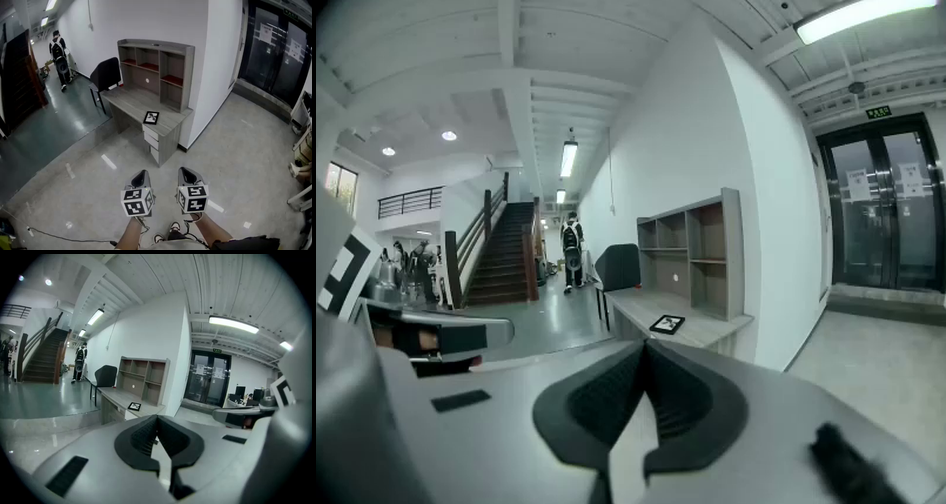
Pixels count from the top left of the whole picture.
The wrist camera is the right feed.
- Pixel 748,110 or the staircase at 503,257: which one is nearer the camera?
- pixel 748,110
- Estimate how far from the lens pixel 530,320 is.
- about 203cm
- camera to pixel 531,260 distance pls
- about 280cm
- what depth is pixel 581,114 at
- about 204cm
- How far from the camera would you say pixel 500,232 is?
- about 382cm
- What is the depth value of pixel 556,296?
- about 308cm
